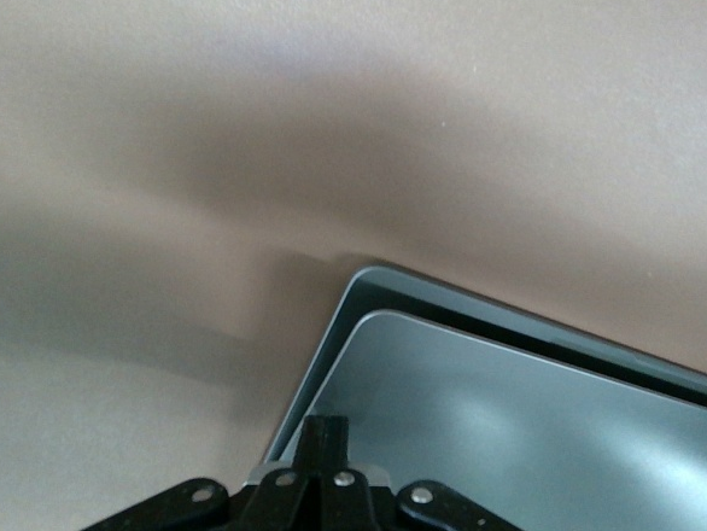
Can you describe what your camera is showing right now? A smooth, pale beige-grey surface with soft shadows fills most of the view. At the lower right is a blue-grey, shiny object with a rounded corner and a raised rim. Part of my black gripper, with round metal fasteners, shows at the bottom edge.
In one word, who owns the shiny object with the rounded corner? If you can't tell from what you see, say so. Unknown
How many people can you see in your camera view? There are zero people in view.
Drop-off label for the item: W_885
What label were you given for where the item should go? It's W_885.
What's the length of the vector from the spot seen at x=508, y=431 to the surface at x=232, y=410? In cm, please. 11.4 cm
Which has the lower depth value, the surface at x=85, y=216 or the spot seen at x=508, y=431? The surface at x=85, y=216
